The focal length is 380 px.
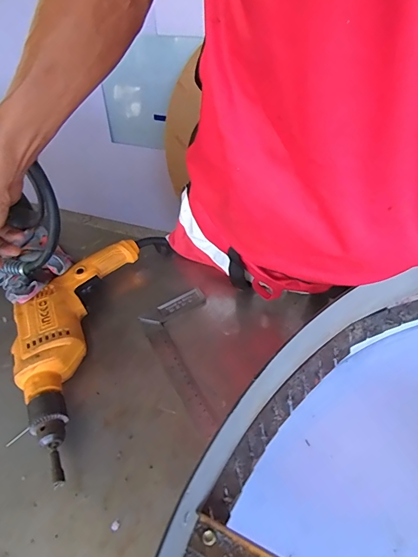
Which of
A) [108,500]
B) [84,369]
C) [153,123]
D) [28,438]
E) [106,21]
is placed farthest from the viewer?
[153,123]

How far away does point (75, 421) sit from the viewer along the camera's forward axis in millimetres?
469

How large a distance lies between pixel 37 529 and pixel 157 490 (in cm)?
13.0

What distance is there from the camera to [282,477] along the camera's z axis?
44.0 centimetres

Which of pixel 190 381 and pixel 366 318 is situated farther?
pixel 190 381

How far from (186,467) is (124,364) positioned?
0.157m

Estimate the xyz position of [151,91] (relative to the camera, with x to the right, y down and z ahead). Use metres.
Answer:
(-0.215, -0.696, 1.420)

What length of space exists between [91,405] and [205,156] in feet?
1.102

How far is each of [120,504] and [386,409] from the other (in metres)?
0.332

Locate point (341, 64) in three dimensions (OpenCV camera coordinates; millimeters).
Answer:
(63, -101, 180)

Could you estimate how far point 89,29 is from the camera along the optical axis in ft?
1.151

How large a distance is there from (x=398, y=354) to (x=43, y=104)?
511mm

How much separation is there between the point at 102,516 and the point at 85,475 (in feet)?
0.157

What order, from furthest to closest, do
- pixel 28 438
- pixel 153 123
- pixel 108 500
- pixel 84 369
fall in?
1. pixel 153 123
2. pixel 84 369
3. pixel 28 438
4. pixel 108 500

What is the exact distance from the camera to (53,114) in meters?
0.391

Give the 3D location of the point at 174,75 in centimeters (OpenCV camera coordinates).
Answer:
(-12.8, -74.1, 139.1)

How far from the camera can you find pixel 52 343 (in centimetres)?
47.6

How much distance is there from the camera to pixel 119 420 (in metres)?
0.466

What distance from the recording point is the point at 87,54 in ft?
1.199

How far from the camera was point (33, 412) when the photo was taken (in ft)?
1.417

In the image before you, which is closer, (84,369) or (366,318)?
(366,318)

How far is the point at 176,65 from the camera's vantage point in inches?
53.74
